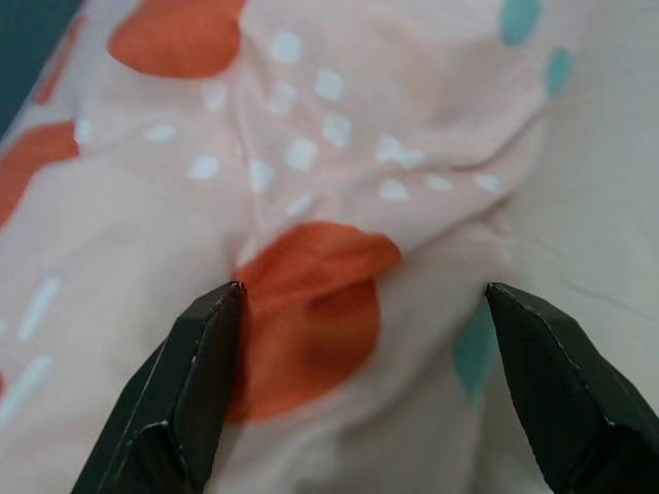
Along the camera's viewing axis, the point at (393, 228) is 10.0 cm out.
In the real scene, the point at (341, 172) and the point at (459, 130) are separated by 3.5 cm, point to point.
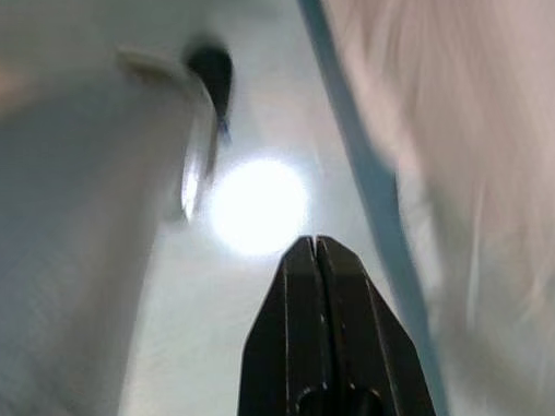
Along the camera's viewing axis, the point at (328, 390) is 6.9 cm out.
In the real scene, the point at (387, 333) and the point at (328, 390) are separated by 1.6 cm, point to point.
